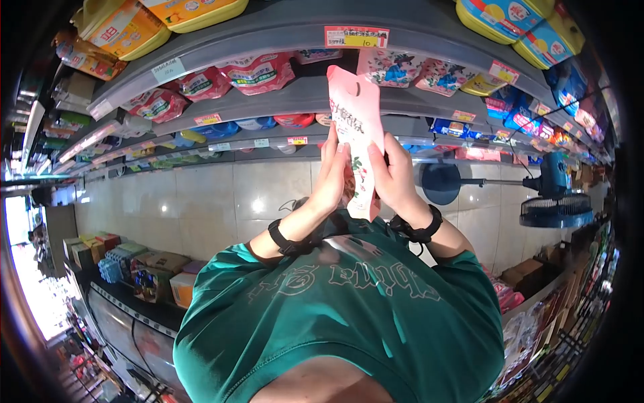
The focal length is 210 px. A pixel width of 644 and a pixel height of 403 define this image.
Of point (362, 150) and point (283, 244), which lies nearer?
point (362, 150)

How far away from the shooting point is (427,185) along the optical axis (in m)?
1.36

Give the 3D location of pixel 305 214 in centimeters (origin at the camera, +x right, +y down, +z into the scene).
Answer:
(-1.3, 3.4, 34.3)

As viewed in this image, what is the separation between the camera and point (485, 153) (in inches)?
44.68

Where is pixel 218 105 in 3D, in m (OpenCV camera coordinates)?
(-0.282, -0.261, 0.525)

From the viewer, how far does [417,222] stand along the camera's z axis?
301 millimetres

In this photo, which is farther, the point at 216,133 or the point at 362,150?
the point at 216,133

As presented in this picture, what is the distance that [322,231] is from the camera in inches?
20.10

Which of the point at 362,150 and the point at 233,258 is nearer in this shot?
the point at 362,150

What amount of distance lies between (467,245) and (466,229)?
1.47 metres

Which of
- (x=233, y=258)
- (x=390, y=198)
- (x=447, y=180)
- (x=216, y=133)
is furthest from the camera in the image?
(x=447, y=180)

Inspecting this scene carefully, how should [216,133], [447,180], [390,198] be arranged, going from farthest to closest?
[447,180] → [216,133] → [390,198]

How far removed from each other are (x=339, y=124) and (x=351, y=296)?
0.26 metres

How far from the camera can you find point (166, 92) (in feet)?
1.34

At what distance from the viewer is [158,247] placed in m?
1.64

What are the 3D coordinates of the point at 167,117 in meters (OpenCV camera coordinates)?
(-0.472, -0.247, 0.513)

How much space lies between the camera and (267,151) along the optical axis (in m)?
1.31

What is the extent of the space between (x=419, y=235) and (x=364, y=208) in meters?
0.12

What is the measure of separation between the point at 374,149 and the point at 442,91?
40.6 centimetres

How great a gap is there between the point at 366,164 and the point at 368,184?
3.7 cm

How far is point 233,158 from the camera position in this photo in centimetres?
132.3

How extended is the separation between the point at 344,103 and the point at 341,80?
4.0cm

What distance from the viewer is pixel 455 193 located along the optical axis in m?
1.36
